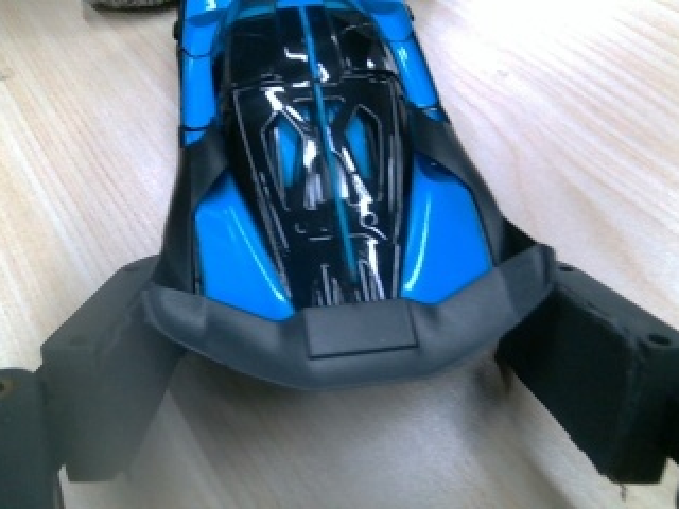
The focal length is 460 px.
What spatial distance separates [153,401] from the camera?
7.6cm

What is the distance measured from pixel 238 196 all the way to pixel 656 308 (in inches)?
3.95

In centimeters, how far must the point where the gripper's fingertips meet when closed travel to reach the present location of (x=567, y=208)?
6.6

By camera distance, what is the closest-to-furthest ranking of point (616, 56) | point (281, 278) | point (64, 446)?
point (64, 446)
point (281, 278)
point (616, 56)

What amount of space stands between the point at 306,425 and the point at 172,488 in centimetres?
2.9

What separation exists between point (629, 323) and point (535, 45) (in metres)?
0.13

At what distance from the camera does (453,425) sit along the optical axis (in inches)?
3.86

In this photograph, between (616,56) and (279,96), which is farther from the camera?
(616,56)

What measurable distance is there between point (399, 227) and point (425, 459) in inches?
1.85

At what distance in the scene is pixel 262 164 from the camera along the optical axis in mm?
91

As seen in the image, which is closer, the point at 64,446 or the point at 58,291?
the point at 64,446

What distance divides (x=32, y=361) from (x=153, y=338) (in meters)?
0.05

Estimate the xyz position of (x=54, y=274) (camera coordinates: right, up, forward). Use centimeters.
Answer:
(-7.1, -0.5, 10.9)

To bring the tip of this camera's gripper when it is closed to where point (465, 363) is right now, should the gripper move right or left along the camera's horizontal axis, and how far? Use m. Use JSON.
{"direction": "right", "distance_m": 0.028}

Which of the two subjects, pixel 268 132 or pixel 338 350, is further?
pixel 268 132

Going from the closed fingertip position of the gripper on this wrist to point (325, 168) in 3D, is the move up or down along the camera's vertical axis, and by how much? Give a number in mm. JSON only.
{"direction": "up", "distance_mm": 23}

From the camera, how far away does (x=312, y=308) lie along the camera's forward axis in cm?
7.5

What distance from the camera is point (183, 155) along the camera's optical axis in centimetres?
9.3

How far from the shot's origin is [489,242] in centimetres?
8.3

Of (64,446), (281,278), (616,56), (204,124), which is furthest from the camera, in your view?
(616,56)

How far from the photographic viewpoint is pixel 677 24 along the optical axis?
0.17m

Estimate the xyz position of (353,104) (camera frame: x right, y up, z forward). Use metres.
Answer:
(0.003, 0.031, 0.095)

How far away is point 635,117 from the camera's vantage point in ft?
0.48

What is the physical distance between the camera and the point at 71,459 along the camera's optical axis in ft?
0.20

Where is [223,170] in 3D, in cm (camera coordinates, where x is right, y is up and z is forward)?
(-2.3, 1.7, 9.2)

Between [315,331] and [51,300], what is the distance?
7.3cm

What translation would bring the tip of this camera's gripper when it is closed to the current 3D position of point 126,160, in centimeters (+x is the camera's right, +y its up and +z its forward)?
(-6.0, 3.4, 1.5)
